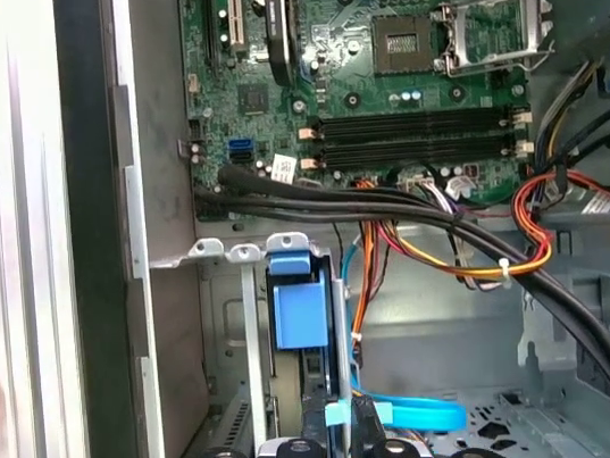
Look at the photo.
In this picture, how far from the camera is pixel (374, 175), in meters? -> The camera is 0.325 meters from pixel (374, 175).
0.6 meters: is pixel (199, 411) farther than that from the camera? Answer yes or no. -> No.
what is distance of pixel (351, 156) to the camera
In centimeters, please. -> I'd say 32.3 centimeters.
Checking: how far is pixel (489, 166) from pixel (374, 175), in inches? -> It comes to 3.3 inches.
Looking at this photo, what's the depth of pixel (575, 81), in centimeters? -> It's about 31.1 centimeters away.
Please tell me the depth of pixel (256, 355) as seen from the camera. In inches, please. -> 7.5 inches.
